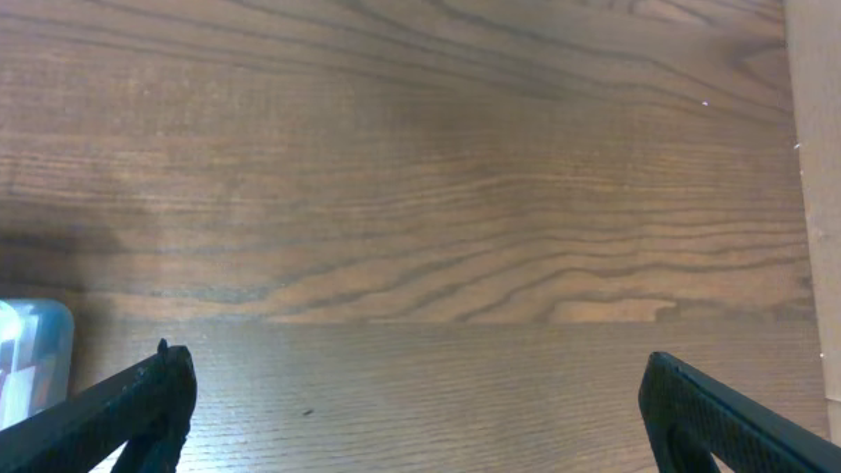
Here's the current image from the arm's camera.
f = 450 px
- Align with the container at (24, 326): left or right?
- left
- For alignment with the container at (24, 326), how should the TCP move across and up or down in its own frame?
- left 215 mm, down 82 mm
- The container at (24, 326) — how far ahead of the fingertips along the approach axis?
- approximately 124 mm
